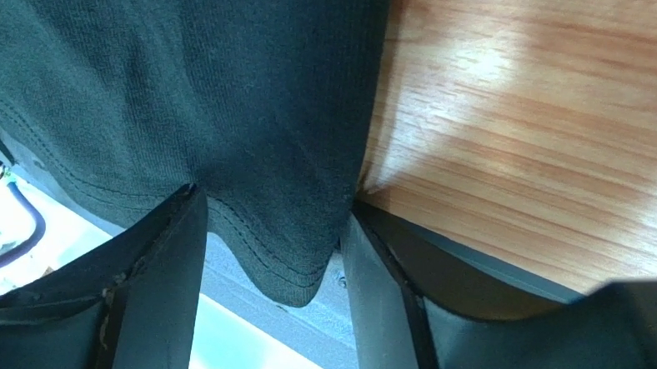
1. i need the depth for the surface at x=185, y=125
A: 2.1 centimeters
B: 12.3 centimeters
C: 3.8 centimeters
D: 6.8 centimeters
B: 12.3 centimeters
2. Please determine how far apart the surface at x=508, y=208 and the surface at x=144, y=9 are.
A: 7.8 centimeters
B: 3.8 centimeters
A: 7.8 centimeters
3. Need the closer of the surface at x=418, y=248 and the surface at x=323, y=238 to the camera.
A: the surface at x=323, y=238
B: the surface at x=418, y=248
B: the surface at x=418, y=248
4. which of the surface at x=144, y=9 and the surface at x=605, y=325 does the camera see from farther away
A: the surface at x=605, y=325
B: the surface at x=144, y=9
B: the surface at x=144, y=9
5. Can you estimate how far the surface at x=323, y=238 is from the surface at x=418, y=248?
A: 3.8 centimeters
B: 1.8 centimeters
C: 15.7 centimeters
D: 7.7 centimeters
A: 3.8 centimeters
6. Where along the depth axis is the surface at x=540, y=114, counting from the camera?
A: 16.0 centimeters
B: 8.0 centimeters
B: 8.0 centimeters
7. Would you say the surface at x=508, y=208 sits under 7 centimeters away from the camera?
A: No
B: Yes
A: No
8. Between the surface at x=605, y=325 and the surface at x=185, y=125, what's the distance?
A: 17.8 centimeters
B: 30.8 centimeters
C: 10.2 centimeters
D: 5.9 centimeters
C: 10.2 centimeters
